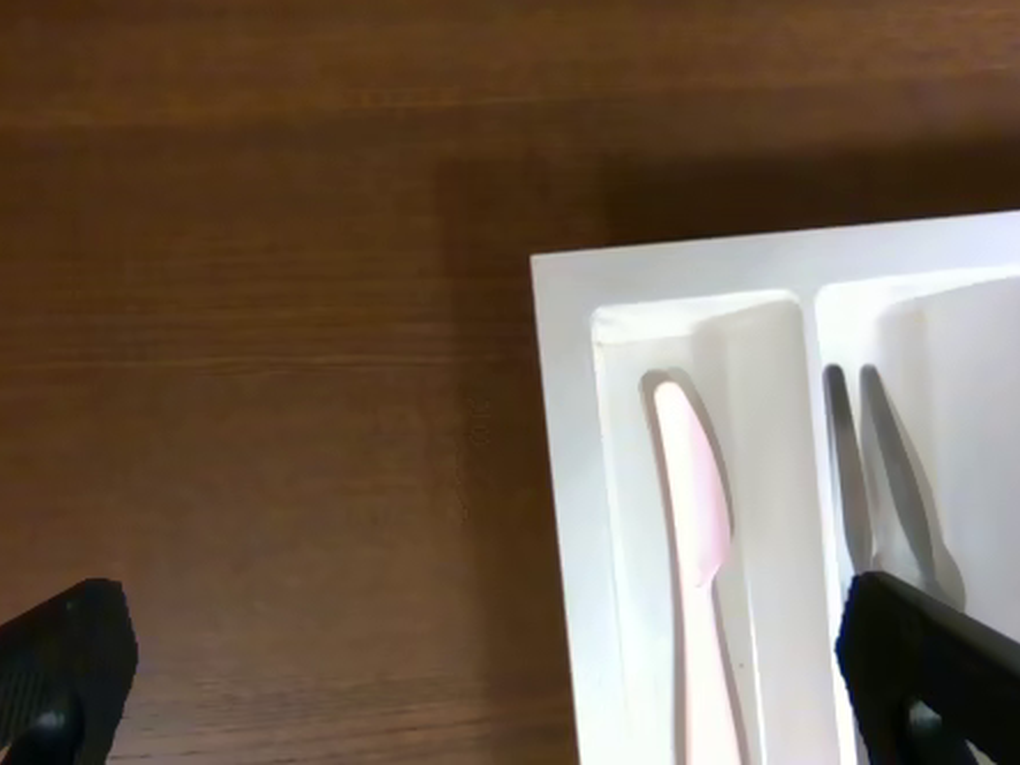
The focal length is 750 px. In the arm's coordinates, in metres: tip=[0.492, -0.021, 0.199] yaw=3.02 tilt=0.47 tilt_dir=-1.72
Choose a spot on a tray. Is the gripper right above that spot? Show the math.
Tray: at (565, 466)
Going straight down, the gripper lands at: (483, 445)
Offset right in the image ≈ 0.028 m
Offset up in the image ≈ -0.003 m
Image right, in the arm's axes = (cos(yaw), sin(yaw)) = (cos(3.02), sin(3.02)) = (-0.993, 0.121)
Image up, in the arm's axes = (-sin(yaw), cos(yaw)) = (-0.121, -0.993)
Move = offset right × image right + offset up × image up = 0.028 × (-0.993, 0.121) + (-0.003) × (-0.121, -0.993) = (-0.027, 0.006) m
Goal = tip + move = (0.492, -0.021) + (-0.027, 0.006) = (0.465, -0.015) m
Length of the move = √((-0.027)² + 0.006²) = 0.028 m
Lined up (within 0.02 m)? 0.028 ≥ 0.02, so no
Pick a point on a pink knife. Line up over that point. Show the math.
Pink knife: at (696, 538)
Going straight down, the gripper lands at: (483, 445)
Offset right in the image ≈ 0.086 m
Offset up in the image ≈ -0.037 m
Image right, in the arm's axes = (cos(yaw), sin(yaw)) = (cos(3.02), sin(3.02)) = (-0.993, 0.121)
Image up, in the arm's axes = (-sin(yaw), cos(yaw)) = (-0.121, -0.993)
Move = offset right × image right + offset up × image up = 0.086 × (-0.993, 0.121) + (-0.037) × (-0.121, -0.993) = (-0.081, 0.047) m
Goal = tip + move = (0.492, -0.021) + (-0.081, 0.047) = (0.411, 0.026) m
Length of the move = √((-0.081)² + 0.047²) = 0.094 m
Already lined up (within 0.02 m)? 0.094 ≥ 0.02, so no
